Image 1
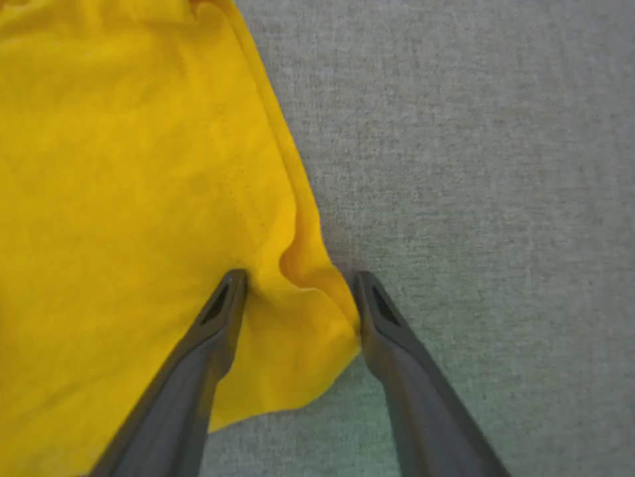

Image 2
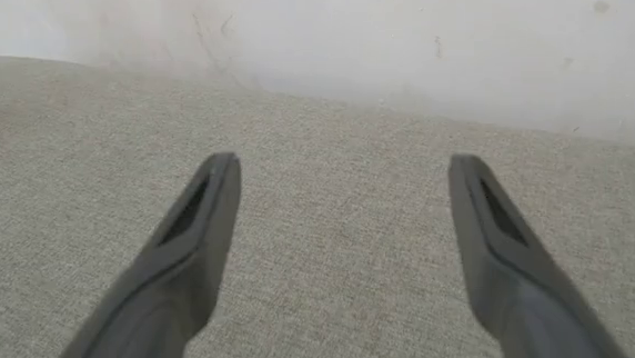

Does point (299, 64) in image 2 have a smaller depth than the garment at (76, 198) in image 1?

No

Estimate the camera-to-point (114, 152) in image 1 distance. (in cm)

9.3 centimeters

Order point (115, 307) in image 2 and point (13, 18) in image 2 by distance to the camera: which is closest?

Point (115, 307) in image 2

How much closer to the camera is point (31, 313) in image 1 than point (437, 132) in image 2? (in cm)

26.8 centimeters

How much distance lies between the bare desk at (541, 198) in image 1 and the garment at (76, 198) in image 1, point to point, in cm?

14.7 centimeters

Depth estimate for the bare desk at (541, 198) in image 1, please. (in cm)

11.4 centimeters

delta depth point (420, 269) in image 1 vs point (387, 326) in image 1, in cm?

2.6 centimeters

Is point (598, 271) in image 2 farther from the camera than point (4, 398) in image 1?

Yes

